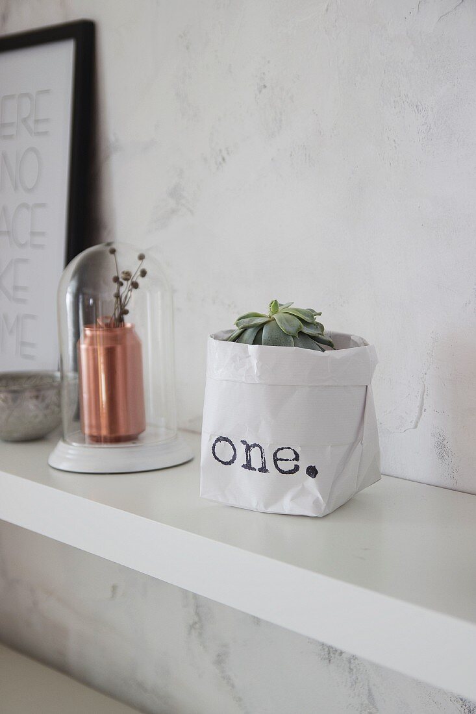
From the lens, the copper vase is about 42 inches away.
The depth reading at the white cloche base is 42 inches.
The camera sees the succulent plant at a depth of 35 inches.
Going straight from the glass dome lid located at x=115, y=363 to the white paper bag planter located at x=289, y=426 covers 10 inches.
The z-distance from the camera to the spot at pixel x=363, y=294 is 40 inches.
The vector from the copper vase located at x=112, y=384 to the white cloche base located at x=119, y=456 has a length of 3 inches.
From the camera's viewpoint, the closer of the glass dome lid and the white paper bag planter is the white paper bag planter.
